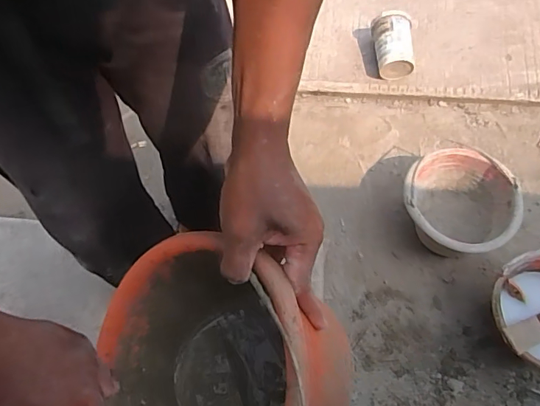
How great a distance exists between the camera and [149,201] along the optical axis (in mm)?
774

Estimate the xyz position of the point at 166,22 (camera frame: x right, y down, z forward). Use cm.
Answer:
(-11.5, -20.4, 54.4)

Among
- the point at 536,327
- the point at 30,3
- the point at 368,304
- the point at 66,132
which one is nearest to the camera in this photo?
the point at 30,3

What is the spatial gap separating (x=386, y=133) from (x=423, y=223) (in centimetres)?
36.4

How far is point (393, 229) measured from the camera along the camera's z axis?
1.13 m

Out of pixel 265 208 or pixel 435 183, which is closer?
pixel 265 208

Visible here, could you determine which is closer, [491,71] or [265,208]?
[265,208]

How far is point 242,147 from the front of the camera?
1.111 ft

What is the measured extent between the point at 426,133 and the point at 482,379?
632 mm

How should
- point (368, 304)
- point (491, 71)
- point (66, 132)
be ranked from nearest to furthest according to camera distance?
point (66, 132)
point (368, 304)
point (491, 71)

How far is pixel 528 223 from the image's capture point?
112.6cm

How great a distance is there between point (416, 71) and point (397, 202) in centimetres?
41.2

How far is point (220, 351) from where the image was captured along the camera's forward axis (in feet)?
1.64

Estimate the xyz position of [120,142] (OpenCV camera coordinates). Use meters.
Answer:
(-0.205, -0.084, 0.665)

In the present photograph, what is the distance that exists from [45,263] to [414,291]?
2.736ft

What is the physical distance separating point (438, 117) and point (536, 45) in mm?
396

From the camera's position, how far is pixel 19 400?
0.28m

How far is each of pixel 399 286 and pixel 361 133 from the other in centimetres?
43.5

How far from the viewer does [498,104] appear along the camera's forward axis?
128.4 centimetres

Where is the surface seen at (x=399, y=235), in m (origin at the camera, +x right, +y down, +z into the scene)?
(0.322, 0.081, 1.120)

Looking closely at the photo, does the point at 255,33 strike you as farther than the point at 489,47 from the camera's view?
No

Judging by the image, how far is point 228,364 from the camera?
495 mm

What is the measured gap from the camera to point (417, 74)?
4.284 feet
